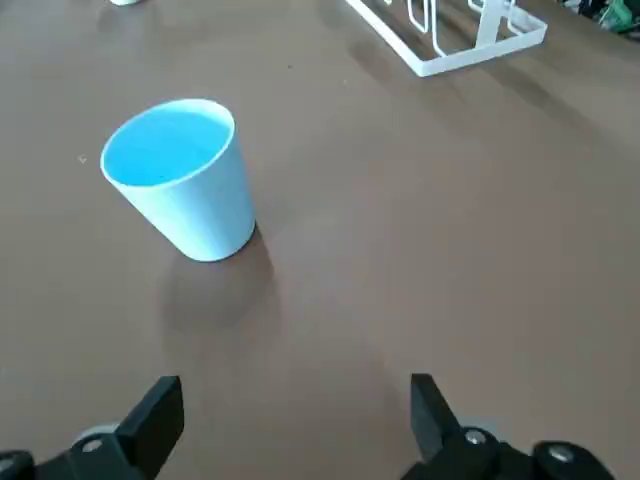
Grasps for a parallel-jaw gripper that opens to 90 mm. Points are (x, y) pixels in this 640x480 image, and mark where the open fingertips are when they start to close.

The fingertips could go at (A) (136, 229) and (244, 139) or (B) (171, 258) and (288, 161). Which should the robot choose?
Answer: A

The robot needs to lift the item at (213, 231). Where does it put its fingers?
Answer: [[118, 209], [253, 145]]

